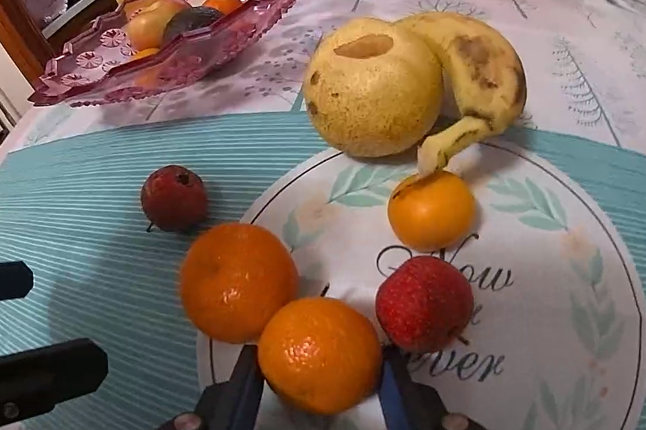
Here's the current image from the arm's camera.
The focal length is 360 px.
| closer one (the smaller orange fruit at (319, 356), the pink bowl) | the smaller orange fruit |
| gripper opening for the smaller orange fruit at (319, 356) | 4 centimetres |
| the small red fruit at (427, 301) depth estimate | 11 centimetres |
